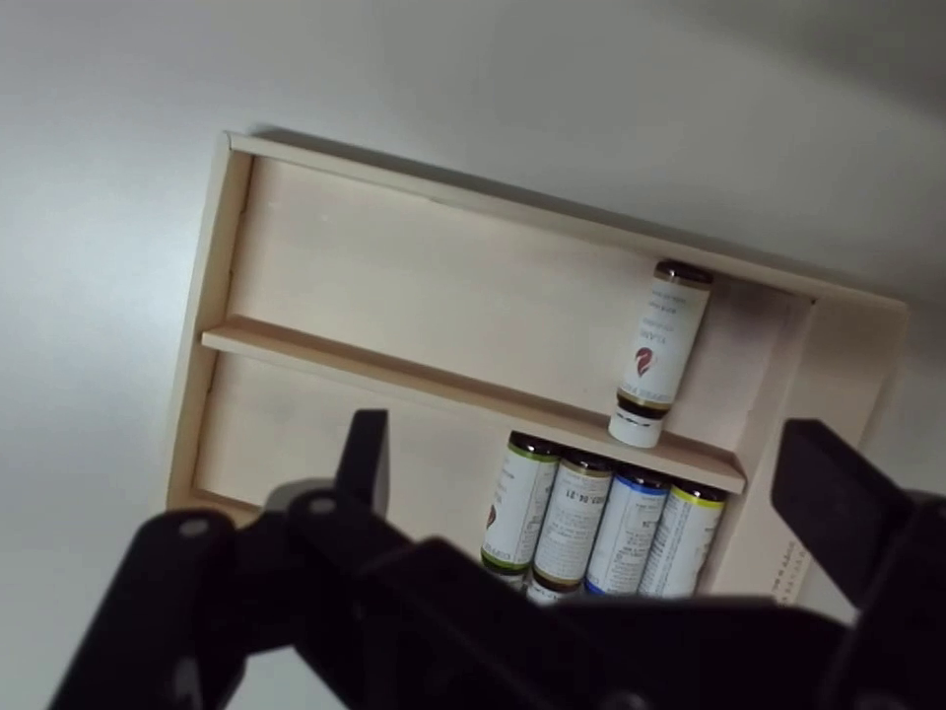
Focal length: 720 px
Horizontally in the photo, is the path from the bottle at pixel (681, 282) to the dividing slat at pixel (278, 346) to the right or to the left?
left
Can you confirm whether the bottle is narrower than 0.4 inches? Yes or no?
no
